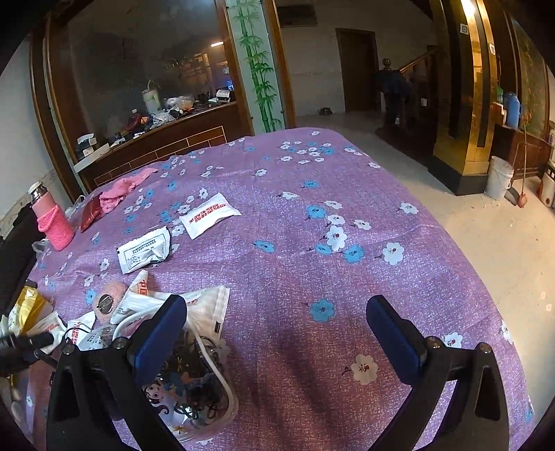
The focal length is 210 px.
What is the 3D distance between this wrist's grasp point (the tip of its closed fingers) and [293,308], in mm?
49

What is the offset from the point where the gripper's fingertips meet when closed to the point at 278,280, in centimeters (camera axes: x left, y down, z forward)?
(-0.1, 0.7, 6.4)

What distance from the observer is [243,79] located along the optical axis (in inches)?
37.15

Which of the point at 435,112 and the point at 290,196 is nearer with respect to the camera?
the point at 290,196

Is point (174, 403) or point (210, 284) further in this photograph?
point (210, 284)

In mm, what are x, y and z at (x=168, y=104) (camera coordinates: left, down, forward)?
(593, -707, 909)

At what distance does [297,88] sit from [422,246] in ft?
14.254

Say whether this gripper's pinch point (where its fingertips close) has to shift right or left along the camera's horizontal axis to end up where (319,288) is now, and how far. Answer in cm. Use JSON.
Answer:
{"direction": "right", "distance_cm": 3.6}

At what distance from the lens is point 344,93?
354.6 cm

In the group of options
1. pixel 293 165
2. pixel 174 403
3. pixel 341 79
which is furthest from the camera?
pixel 341 79

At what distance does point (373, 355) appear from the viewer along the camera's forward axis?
4.86 inches

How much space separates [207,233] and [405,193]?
0.899ft

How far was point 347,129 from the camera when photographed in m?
2.989

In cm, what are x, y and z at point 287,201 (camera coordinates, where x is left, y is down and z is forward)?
(-1.3, -3.9, 26.5)

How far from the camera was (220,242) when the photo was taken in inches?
9.64

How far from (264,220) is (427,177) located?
2169 millimetres

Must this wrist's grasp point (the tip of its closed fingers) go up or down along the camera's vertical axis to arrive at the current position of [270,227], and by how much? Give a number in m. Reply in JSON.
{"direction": "up", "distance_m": 0.043}

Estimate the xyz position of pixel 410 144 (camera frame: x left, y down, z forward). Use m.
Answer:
(-1.659, -1.102, 2.102)

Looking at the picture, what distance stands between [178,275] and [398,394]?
0.235 m

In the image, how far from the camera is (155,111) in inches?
39.19

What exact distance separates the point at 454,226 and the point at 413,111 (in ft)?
6.327

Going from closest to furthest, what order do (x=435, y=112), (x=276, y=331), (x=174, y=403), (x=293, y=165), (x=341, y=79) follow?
(x=174, y=403) < (x=276, y=331) < (x=293, y=165) < (x=435, y=112) < (x=341, y=79)

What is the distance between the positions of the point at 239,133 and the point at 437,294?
3.740ft

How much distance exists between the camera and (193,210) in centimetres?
31.1

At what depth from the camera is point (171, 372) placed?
0.096 metres

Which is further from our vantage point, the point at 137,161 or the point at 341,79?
the point at 341,79

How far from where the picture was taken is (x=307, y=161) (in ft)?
1.261
